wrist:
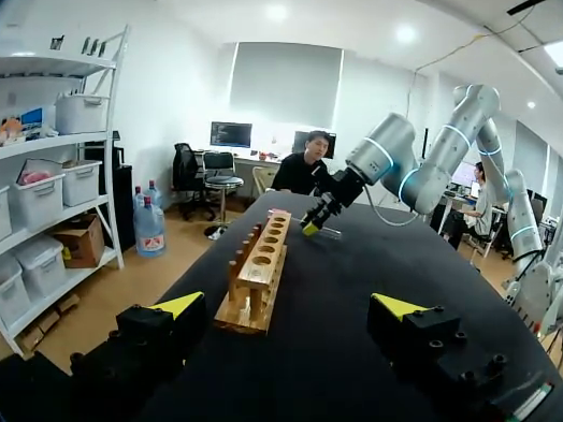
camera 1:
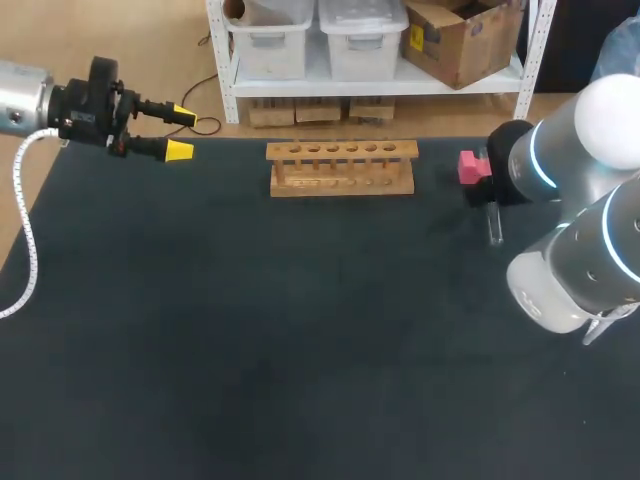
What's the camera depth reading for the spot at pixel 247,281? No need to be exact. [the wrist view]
It's 0.2 metres away.

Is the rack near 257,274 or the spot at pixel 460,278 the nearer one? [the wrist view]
I'd say the rack near 257,274.

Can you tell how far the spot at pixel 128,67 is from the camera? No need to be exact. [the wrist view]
I'd say 1.4 metres.

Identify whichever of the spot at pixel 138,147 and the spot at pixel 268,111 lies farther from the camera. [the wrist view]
It's the spot at pixel 268,111.

